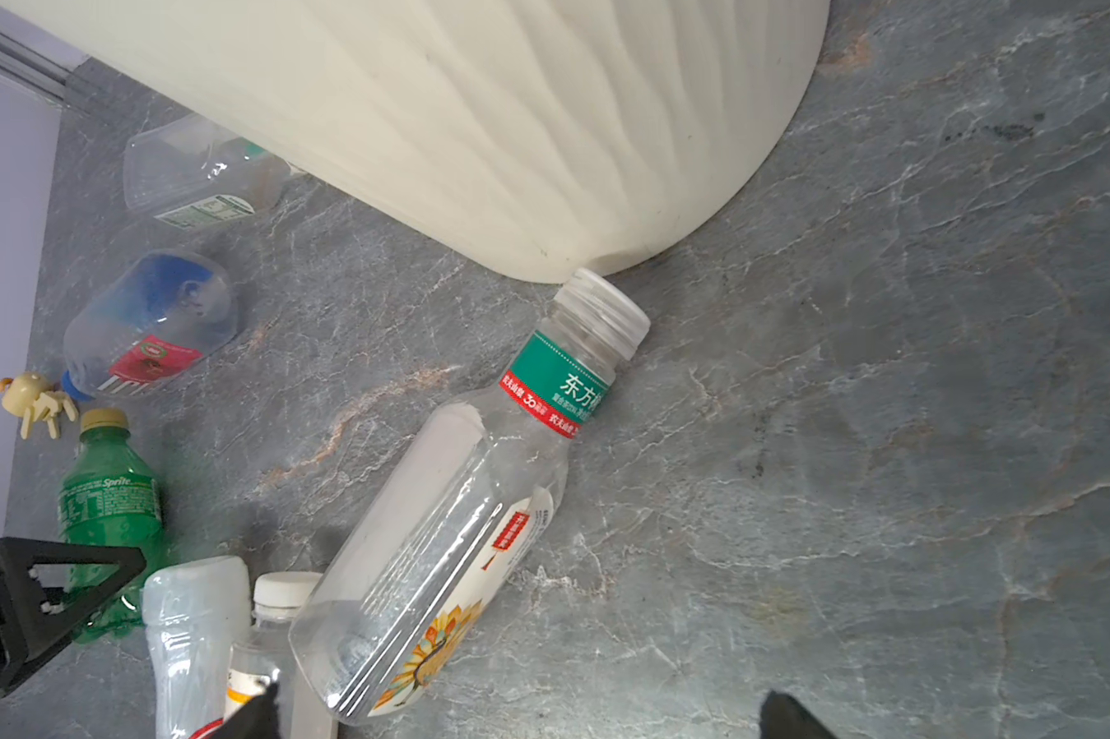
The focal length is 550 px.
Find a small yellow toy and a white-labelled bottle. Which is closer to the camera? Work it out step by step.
Small yellow toy: pixel (30, 399), depth ≈ 53.8 cm
White-labelled bottle: pixel (457, 515), depth ≈ 22.0 cm
Comparison: 22.0 < 53.8
Closer: white-labelled bottle
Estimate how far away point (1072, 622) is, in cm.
17.3
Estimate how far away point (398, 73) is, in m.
0.130
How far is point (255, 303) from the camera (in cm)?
41.4
